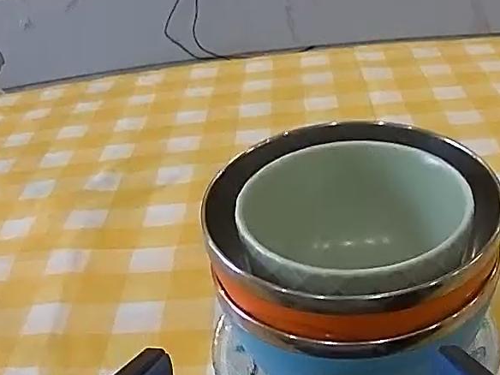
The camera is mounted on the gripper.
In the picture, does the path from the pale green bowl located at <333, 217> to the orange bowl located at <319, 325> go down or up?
down

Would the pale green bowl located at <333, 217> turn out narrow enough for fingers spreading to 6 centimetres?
nope

